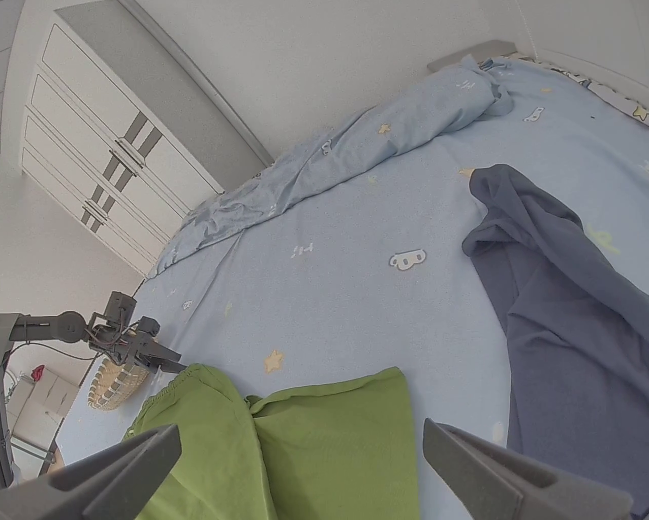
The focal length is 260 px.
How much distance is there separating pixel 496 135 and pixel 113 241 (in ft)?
8.580

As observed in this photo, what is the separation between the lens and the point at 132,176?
55.02 inches

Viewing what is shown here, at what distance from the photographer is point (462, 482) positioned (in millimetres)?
57

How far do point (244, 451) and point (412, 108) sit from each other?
2.398 feet

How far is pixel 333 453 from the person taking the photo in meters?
0.204

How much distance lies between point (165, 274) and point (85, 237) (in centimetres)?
186.3

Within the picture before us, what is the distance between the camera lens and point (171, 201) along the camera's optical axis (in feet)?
4.970

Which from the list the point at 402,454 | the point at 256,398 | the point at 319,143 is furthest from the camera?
the point at 319,143

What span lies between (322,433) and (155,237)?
6.762 feet

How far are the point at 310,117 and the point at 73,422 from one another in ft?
6.393

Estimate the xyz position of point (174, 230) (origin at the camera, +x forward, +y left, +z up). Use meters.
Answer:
(1.713, 1.067, 0.234)

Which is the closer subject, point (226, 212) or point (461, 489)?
point (461, 489)

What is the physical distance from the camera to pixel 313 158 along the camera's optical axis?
0.727 meters

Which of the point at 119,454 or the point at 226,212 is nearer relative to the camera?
the point at 119,454

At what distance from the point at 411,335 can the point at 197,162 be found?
4.701ft

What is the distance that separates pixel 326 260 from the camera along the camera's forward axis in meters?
0.457

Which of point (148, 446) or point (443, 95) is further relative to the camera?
point (443, 95)

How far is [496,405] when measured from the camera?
18.0 centimetres

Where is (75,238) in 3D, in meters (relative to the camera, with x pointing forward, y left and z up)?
(1.922, 2.417, 0.302)

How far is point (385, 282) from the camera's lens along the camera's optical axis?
0.351 m

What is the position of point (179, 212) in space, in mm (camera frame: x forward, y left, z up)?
(1581, 944, 332)

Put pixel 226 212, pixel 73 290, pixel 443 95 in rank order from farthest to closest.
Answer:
pixel 73 290 > pixel 226 212 > pixel 443 95

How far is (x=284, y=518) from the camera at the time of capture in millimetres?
174
